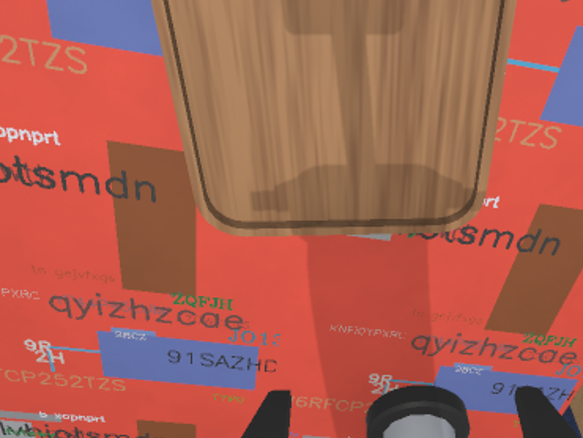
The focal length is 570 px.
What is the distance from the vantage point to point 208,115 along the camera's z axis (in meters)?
0.338

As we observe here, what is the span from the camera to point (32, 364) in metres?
0.471

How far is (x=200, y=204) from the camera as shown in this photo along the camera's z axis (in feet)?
1.186

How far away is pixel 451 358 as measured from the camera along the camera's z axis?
44.0 cm

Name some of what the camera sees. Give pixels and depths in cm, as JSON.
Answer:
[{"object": "tray", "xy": [334, 30], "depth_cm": 30.6}]

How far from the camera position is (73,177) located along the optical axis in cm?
37.1

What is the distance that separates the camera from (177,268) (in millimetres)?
406

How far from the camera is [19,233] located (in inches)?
15.68
